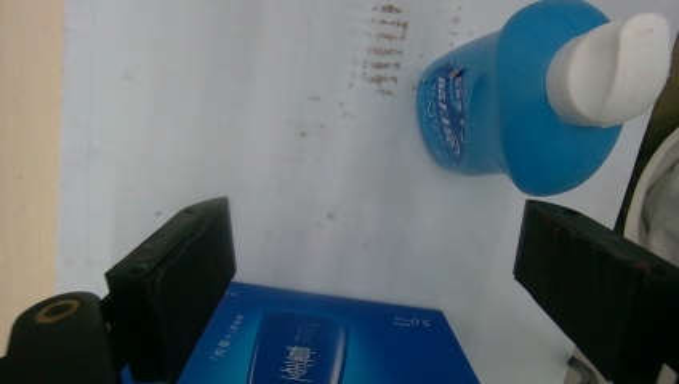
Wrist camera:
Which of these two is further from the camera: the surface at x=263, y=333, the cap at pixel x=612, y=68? The surface at x=263, y=333.
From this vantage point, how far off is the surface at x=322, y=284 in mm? 321 mm.
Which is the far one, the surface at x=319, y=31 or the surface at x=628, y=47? The surface at x=319, y=31.
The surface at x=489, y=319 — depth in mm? 328 mm.
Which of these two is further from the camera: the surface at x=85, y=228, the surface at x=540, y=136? The surface at x=85, y=228.
